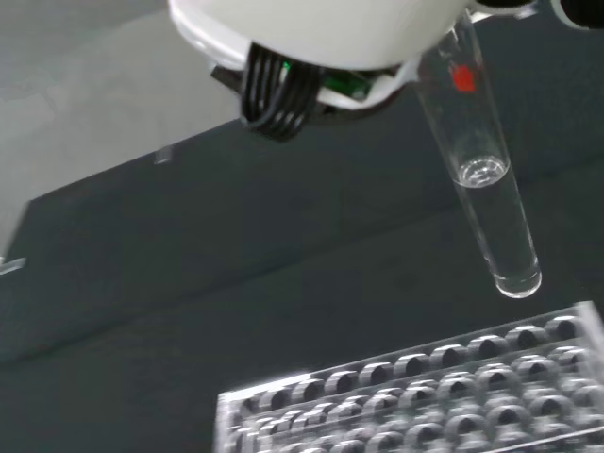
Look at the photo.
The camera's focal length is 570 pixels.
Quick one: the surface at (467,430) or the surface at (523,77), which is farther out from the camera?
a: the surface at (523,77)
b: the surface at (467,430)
a
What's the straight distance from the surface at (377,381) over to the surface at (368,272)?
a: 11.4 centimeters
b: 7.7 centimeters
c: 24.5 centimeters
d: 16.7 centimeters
d
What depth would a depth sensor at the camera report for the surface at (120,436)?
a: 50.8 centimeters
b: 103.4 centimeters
a
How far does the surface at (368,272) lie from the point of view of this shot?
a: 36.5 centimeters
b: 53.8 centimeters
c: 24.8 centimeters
b
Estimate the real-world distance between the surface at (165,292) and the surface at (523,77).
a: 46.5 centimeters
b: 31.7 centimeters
a
